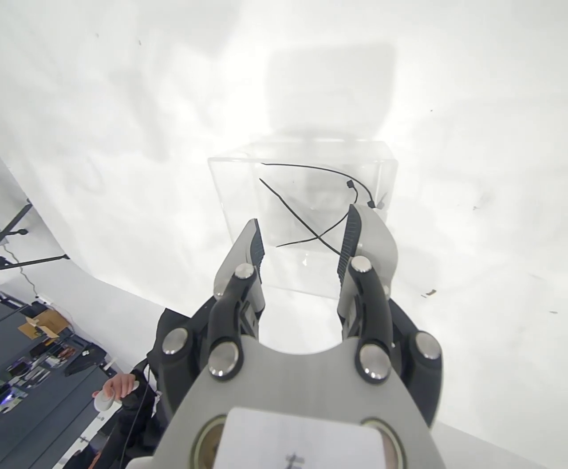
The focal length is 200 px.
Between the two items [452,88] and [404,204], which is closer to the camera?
[452,88]

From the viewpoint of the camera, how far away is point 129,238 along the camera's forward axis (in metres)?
0.239

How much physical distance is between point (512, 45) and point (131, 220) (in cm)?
31.8

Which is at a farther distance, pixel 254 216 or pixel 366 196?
pixel 254 216

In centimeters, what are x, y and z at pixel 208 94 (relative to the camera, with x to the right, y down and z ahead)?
(-6.0, -8.2, 12.9)

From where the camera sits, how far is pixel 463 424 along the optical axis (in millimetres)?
231

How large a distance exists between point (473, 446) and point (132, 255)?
1.649 ft

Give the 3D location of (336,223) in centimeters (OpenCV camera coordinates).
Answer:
(2.6, 0.3, 14.9)

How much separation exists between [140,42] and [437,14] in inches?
6.57

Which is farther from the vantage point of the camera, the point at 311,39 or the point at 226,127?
the point at 226,127

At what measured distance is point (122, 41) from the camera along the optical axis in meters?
0.127

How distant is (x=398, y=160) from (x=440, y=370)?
101 mm

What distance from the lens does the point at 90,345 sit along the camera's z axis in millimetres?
3256

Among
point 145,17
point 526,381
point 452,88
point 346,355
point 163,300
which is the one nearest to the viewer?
point 346,355

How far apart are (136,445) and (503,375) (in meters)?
1.200

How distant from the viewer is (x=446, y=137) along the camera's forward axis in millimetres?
106

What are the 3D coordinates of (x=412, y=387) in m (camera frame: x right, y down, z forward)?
(0.036, 0.054, 0.064)

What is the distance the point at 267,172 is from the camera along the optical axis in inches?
5.70

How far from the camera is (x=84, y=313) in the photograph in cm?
267.7

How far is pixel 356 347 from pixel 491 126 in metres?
0.122

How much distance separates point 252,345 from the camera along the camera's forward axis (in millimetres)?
65

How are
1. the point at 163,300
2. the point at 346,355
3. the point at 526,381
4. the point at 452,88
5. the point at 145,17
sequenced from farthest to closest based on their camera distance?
the point at 163,300
the point at 526,381
the point at 145,17
the point at 452,88
the point at 346,355

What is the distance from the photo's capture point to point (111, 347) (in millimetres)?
3080
